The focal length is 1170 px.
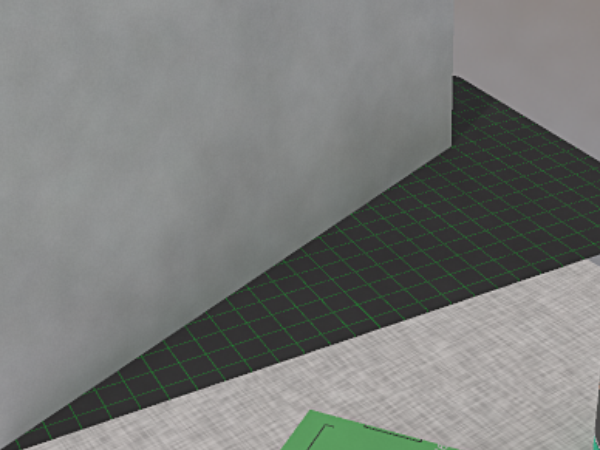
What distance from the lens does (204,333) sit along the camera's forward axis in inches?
20.46

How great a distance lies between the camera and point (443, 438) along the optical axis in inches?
17.81

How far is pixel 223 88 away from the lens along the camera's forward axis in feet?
1.64

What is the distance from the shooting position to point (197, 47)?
1.575 feet

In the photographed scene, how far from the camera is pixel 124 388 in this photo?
48.8 cm

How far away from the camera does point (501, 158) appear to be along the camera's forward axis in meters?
0.65

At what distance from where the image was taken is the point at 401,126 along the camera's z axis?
0.62m
